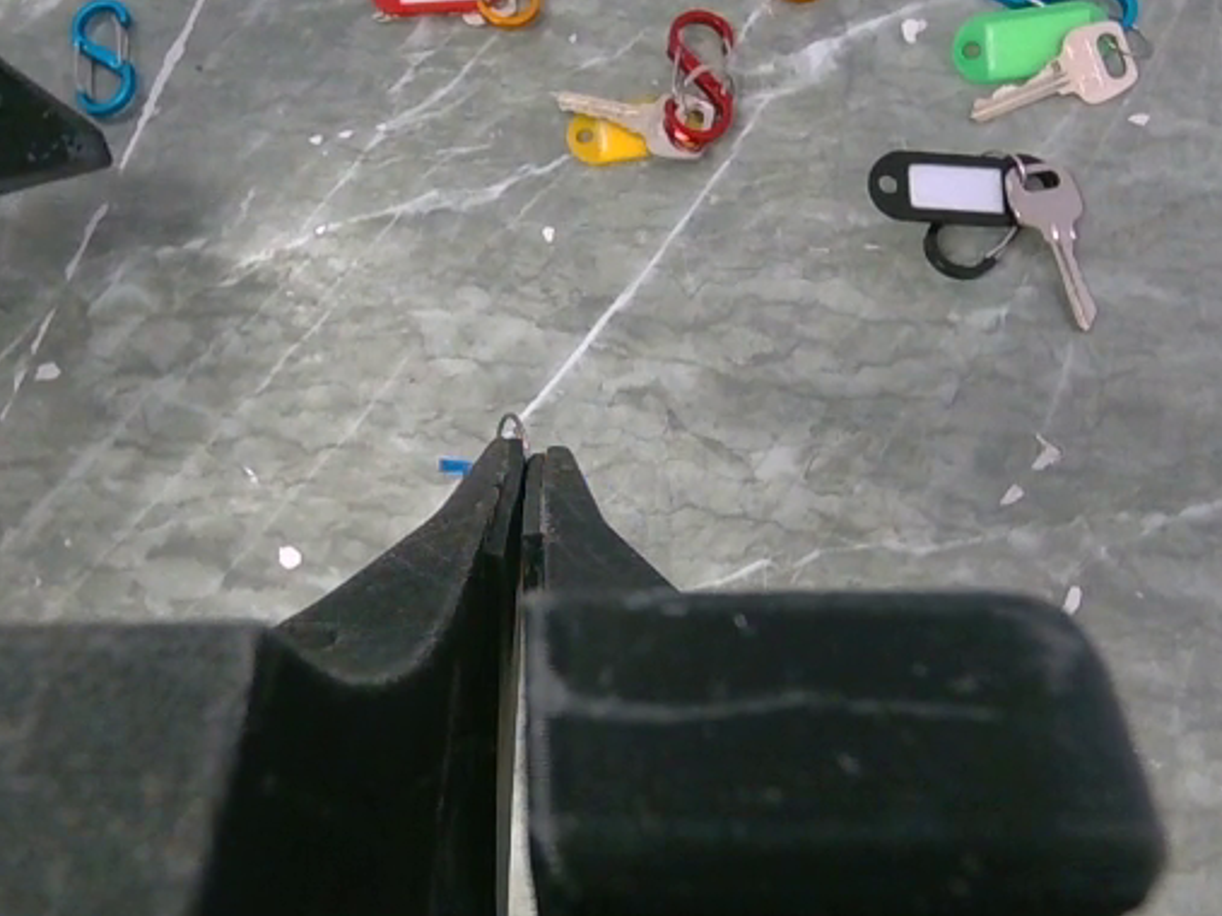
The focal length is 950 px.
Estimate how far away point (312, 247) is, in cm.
32.3
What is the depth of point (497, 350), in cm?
30.3
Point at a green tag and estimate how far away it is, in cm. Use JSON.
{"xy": [1008, 42], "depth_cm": 30.4}
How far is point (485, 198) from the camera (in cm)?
32.0
